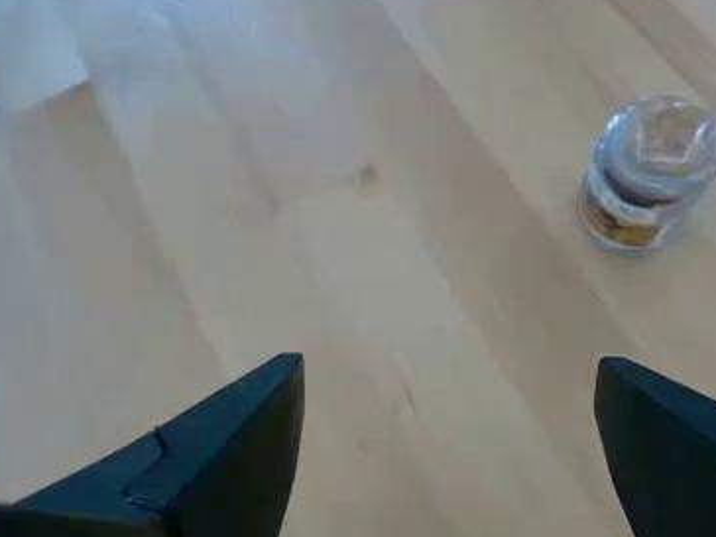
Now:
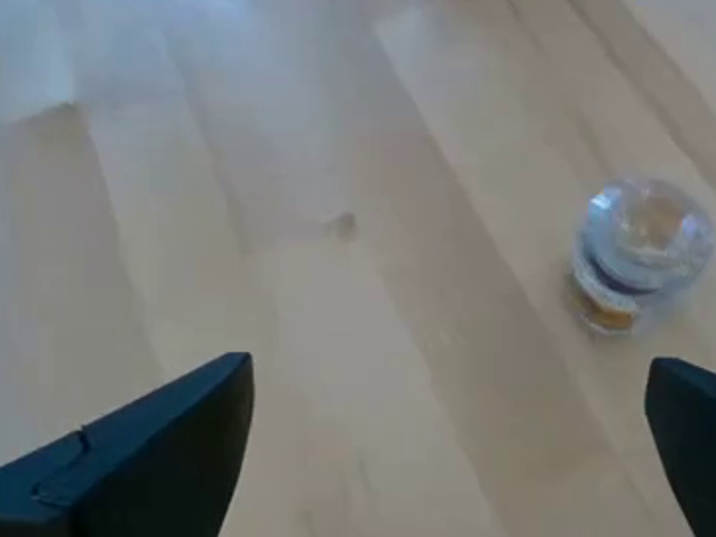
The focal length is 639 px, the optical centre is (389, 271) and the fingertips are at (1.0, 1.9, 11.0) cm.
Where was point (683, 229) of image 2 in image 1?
[698, 135]
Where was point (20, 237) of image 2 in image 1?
[48, 216]
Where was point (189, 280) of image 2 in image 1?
[218, 242]
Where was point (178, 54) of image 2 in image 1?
[180, 27]
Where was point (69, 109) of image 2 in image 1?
[82, 89]
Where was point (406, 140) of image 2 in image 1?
[413, 89]
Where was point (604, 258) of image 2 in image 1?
[624, 171]
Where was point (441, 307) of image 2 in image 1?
[465, 242]
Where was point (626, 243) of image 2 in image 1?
[643, 154]
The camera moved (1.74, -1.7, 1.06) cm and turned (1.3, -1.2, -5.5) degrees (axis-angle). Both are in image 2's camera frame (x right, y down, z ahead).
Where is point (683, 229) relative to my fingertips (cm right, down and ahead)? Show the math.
Same point in image 1: (698, 135)
Lens distortion: small
Without the rotation = (698, 135) rotated by (-1.3, 1.2, 5.5) degrees = (724, 180)
Parallax in y = 180 - 229 = -49 px
Pixels from centre = 180 - 271 = -91 px
Depth = (focal length × move down - pixels from centre × move ahead) / parallax = (639 × (-1.7) - (-91) × 1.06) / (-49) = (-1086.3 - (-96.46)) / (-49) = -989.84 / (-49) = 20.2 cm
Right of the camera = (x - centre x) × depth / focal length = (683 - 389) × 20.2 / 639 = 9.3 cm
Down from the camera = (y - centre y) × depth / focal length = (229 - 271) × 20.2 / 639 = -1.3 cm
Offset = (right, down, depth) - fingertips = (9.3, -1.3, 20.2) - (1.0, 1.9, 11.0) = (8.3, -3.2, 9.2) cm
Between the fingers? no
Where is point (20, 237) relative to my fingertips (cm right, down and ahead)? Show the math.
Same point in image 1: (48, 216)
Lens distortion: small
Without the rotation = (48, 216) rotated by (-1.3, 1.2, 5.5) degrees = (72, 200)
Parallax in x = 72 - 20 = 52 px
Pixels from centre = 72 - 389 = -317 px
Depth = (focal length × move right - pixels from centre × move ahead) / parallax = (639 × 1.74 - (-317) × 1.06) / 52 = (1111.86 - (-336.02)) / 52 = 1447.88 / 52 = 27.8 cm
Right of the camera ≈ -16.2 cm
Down from the camera ≈ -1.5 cm
Offset = (right, down, depth) - fingertips = (-16.2, -1.5, 27.8) - (1.0, 1.9, 11.0) = (-17.2, -3.4, 16.8) cm
Between the fingers? no
